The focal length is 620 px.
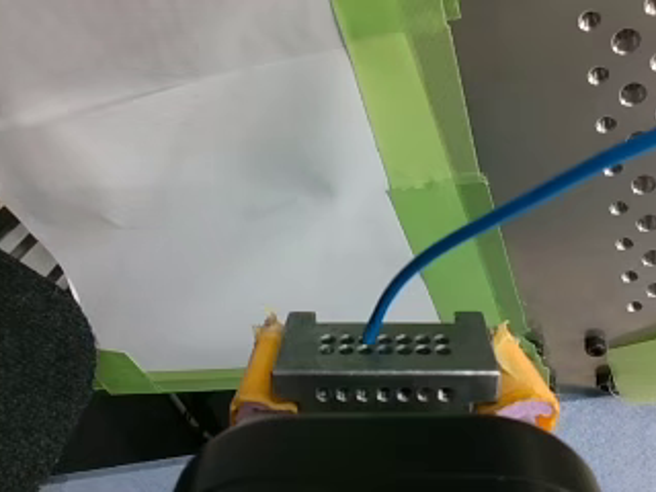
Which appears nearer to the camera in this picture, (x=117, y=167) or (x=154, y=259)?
(x=117, y=167)

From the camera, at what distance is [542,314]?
0.978 ft

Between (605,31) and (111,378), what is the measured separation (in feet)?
1.34

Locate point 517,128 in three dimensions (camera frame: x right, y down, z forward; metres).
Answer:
(0.072, -0.045, 0.231)

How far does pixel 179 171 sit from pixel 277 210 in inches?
2.09

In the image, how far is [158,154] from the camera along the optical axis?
1.012 feet

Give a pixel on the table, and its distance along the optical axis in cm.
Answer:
[540,93], 21.9 cm

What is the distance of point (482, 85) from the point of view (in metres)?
0.22

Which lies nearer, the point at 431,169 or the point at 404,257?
the point at 431,169

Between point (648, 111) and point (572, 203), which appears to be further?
point (572, 203)

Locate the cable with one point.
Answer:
[601, 154]

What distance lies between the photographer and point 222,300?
36.9cm

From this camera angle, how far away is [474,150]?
0.24 meters

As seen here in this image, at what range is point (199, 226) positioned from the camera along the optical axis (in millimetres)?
333

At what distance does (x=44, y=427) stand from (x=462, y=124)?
1.076ft

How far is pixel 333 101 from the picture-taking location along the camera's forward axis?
0.25m

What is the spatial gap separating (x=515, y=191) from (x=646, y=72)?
0.218 feet

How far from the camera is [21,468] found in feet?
1.27

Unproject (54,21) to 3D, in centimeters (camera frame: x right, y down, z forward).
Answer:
(-11.6, -9.5, 27.6)
